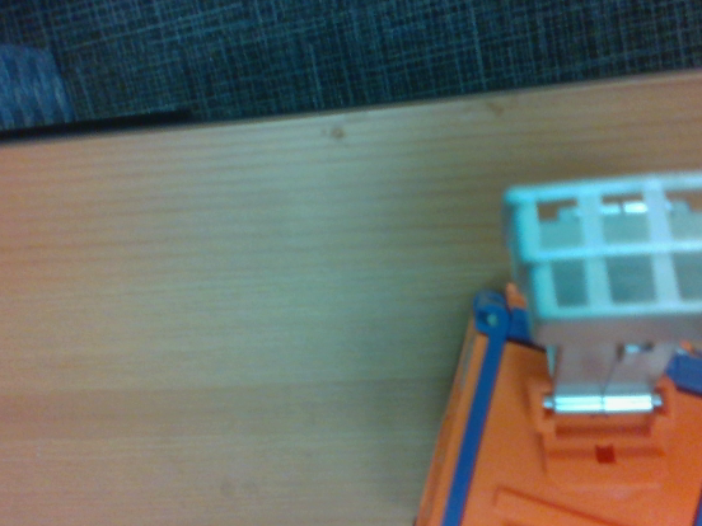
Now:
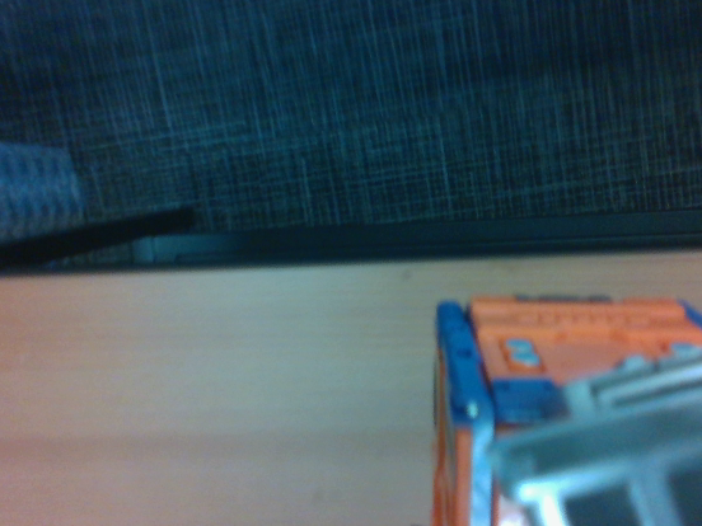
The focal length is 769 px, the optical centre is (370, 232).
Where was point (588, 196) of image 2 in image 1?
[654, 68]
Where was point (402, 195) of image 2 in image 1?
[429, 81]
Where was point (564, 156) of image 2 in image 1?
[623, 20]
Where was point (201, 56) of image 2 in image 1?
out of view
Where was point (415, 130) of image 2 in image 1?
[440, 0]
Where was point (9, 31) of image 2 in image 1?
out of view
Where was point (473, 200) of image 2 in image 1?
[514, 82]
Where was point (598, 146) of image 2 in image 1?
[666, 5]
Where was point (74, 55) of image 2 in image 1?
out of view
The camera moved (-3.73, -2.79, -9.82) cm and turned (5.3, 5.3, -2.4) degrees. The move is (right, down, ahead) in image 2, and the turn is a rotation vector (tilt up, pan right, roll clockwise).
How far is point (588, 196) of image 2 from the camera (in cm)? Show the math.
In image 1: (654, 68)
Lens distortion: small
With the camera's turn undone = (654, 68) rotated by (-5.3, -5.3, 2.4) degrees = (577, 155)
Parallax in y = 155 - 196 = -41 px
Pixels from centre = 155 - 232 = -77 px
Depth = (focal length * move down - pixels from centre * move ahead) / parallax = (769 * (-2.79) - (-77) * (-9.82)) / (-41) = (-2145.51 - 756.14) / (-41) = -2901.65 / (-41) = 70.8 cm
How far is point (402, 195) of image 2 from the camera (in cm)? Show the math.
In image 1: (429, 81)
Lens distortion: small
With the camera's turn undone = (429, 81) rotated by (-5.3, -5.3, 2.4) degrees = (362, 155)
Parallax in x = 362 - 402 = -40 px
Pixels from centre = 362 - 370 = -8 px
Depth = (focal length * move right - pixels from centre * move ahead) / parallax = (769 * (-3.73) - (-8) * (-9.82)) / (-40) = (-2868.37 - 78.56) / (-40) = -2946.93 / (-40) = 73.7 cm
